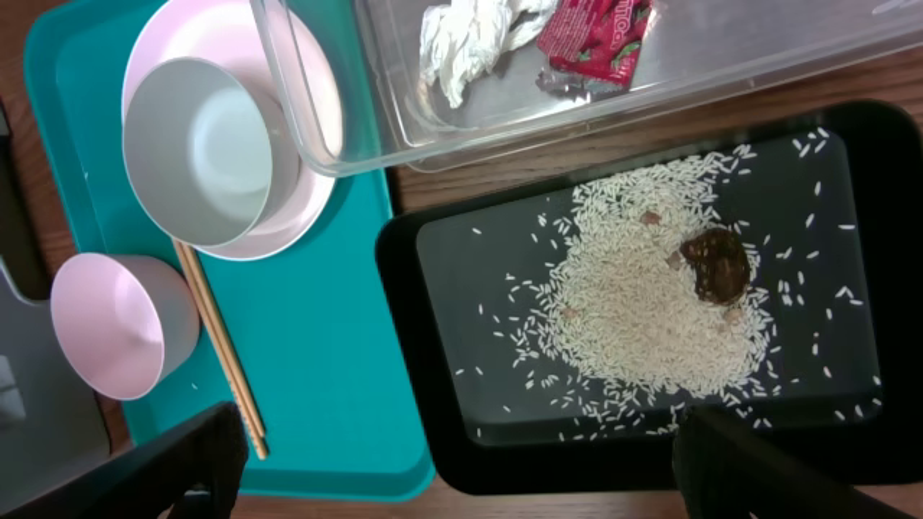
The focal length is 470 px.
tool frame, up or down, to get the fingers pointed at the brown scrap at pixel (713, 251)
Down.
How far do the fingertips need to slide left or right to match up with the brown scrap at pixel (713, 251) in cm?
Right: 13.5 cm.
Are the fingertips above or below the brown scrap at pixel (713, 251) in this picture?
Below.
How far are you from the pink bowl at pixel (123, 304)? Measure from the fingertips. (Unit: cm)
42.9 cm.
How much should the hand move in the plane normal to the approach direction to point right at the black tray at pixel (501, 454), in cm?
Right: 3.0 cm and down: 19.2 cm.
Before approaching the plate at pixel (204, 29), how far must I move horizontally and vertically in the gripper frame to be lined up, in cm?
Left: 18.0 cm and up: 8.2 cm.
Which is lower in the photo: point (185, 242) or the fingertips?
The fingertips.
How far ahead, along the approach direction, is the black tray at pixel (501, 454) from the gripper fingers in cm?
17.0 cm.
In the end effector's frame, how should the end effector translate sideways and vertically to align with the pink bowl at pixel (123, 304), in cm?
Left: 29.6 cm and down: 13.6 cm.
